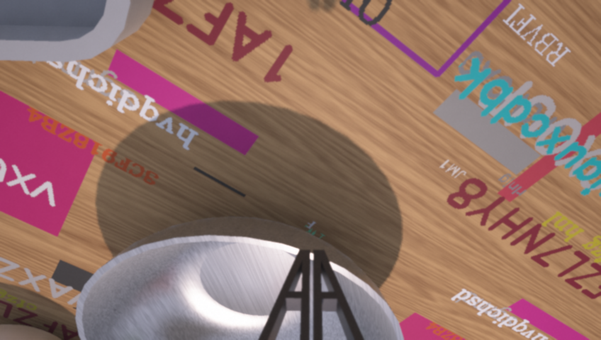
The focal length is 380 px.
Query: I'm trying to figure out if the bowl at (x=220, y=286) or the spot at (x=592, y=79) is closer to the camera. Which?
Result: spot at (x=592, y=79)
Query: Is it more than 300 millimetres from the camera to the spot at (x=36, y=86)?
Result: no
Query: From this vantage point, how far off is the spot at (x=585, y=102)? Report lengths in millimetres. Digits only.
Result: 163
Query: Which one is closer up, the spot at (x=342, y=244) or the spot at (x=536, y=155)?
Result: spot at (x=536, y=155)
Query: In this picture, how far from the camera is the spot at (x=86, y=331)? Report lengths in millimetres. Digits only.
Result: 193
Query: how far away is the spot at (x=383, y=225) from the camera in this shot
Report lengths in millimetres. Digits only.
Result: 207
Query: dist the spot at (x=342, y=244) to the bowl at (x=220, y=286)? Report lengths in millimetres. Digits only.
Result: 81
